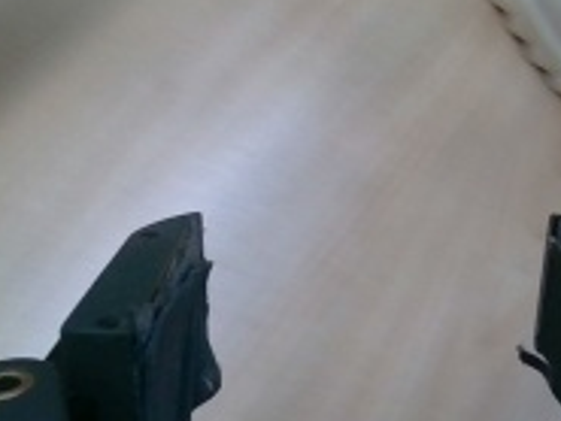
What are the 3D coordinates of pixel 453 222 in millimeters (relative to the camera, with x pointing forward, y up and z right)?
(209, -4, 55)

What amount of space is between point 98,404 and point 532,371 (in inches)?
6.04

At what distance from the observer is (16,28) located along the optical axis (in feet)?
0.702

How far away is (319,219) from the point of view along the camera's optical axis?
0.201 meters

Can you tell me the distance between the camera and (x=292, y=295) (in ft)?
0.618

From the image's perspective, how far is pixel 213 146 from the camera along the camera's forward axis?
0.206m

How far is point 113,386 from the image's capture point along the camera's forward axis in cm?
7.2

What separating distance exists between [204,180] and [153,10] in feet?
0.217

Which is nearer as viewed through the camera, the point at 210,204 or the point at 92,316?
the point at 92,316

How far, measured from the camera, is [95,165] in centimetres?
19.7

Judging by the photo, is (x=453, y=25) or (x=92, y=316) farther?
(x=453, y=25)

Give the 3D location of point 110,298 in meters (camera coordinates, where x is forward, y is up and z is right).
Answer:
(0.079, -0.011, -0.020)

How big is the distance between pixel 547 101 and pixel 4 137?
0.184m

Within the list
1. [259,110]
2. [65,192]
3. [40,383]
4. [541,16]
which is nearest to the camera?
[40,383]

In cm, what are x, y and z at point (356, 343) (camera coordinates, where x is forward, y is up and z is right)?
(18.5, -3.8, 2.2)

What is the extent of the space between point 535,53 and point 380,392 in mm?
144

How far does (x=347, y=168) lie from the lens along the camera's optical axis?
21.1cm

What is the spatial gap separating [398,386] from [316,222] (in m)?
0.054

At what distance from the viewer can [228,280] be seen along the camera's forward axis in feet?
0.615

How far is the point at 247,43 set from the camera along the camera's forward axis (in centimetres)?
22.7

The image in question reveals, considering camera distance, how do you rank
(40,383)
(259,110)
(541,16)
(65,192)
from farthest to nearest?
(541,16) → (259,110) → (65,192) → (40,383)

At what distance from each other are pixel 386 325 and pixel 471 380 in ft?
0.096

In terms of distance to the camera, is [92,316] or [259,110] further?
[259,110]
